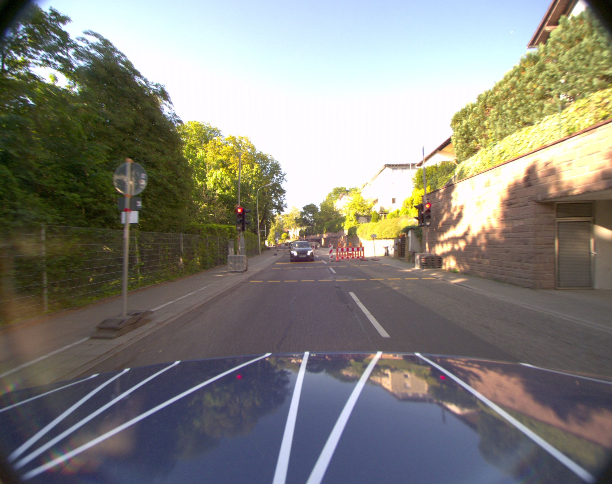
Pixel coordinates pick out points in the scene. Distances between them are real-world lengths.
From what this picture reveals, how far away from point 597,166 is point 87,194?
469 inches

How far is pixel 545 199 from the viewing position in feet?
18.5

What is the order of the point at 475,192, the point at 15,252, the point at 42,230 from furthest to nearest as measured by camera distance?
the point at 475,192, the point at 42,230, the point at 15,252

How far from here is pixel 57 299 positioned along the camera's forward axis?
474 centimetres

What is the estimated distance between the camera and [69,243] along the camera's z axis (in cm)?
499

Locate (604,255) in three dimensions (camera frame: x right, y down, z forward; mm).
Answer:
(8150, 297, 5894)

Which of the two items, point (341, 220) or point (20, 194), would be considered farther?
point (341, 220)

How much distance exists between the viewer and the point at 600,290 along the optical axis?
5.90 meters

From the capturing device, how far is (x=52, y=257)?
4.70 metres

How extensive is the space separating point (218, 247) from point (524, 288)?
13.8 m

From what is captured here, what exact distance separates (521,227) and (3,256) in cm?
1214

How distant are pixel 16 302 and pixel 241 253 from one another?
14315mm

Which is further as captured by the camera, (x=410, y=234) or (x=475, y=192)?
(x=410, y=234)

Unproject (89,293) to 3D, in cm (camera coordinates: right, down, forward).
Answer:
(-604, 137, 596)

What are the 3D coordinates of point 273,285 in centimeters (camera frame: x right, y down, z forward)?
(-134, 161, 848)

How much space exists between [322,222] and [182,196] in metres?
57.8

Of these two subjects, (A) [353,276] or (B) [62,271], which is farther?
(A) [353,276]

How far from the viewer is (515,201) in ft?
21.2

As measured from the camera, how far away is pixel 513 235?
6563 millimetres

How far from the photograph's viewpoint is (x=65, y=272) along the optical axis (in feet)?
15.9

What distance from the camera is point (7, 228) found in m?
4.01

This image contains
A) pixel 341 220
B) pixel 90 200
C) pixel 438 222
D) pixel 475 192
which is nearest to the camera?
pixel 90 200

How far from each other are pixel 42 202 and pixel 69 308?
99.7 inches
